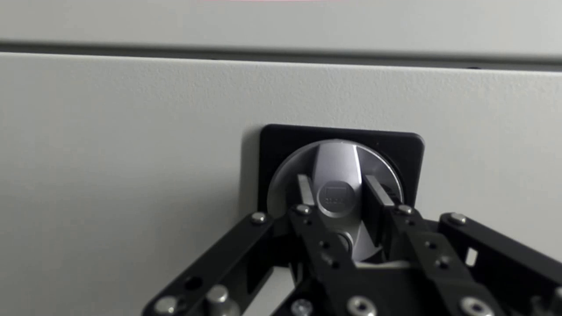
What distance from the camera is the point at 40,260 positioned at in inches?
8.50

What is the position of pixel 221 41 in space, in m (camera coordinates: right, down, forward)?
(-0.031, -0.066, 0.171)

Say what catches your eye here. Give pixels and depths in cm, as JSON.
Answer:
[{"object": "raised bar", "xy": [336, 152], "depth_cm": 16.6}]

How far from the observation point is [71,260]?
0.697ft

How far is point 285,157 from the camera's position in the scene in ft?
0.585

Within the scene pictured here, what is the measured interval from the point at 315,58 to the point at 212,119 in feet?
0.233

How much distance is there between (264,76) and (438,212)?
0.420 ft

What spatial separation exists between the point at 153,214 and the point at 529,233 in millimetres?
224

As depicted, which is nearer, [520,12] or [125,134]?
[520,12]

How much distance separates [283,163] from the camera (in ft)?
0.573

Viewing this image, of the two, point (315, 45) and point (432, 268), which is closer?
point (432, 268)

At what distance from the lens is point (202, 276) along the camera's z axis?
0.088m

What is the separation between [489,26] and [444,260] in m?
0.132

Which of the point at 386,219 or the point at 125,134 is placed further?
the point at 125,134

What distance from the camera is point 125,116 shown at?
0.609ft

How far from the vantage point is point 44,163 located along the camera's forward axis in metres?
0.200

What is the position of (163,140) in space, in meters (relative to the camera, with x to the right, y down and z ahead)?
(-0.070, -0.011, 0.188)

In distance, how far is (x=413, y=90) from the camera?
0.166 meters
